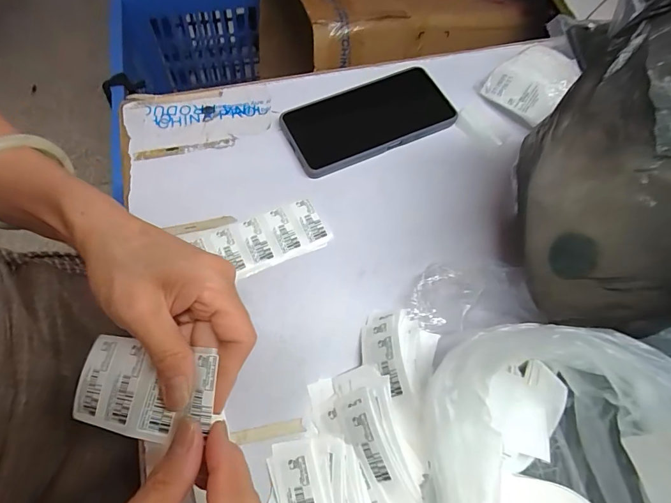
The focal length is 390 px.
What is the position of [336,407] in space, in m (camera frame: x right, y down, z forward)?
(-0.001, 0.115, 0.285)

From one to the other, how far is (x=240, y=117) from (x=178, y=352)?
0.879 ft

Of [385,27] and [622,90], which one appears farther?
[385,27]

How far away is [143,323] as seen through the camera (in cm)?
19.0

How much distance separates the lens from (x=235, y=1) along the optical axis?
91.4 cm

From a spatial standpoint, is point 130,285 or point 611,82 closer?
point 130,285

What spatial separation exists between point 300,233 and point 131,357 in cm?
17.1

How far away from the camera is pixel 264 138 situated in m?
0.38

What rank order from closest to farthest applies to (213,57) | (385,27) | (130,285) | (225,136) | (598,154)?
(130,285) < (598,154) < (225,136) < (385,27) < (213,57)

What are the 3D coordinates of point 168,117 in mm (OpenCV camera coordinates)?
(-170, -135, 376)

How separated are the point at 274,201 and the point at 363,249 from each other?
0.09 metres

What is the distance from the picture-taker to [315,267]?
33.3cm

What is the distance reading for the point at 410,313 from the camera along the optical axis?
0.31 m

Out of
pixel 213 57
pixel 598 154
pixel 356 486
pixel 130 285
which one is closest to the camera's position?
pixel 130 285

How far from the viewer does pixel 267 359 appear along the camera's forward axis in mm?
297

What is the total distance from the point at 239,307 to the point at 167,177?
217mm

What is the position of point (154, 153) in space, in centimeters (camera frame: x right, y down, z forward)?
(-17.6, -9.4, 35.7)

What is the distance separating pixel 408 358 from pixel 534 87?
0.29m

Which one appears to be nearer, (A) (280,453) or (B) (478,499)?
(B) (478,499)

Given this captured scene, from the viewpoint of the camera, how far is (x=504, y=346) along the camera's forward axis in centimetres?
23.4

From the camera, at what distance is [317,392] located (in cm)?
29.6

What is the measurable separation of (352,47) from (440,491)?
61.8 cm

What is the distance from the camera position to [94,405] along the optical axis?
0.700 ft
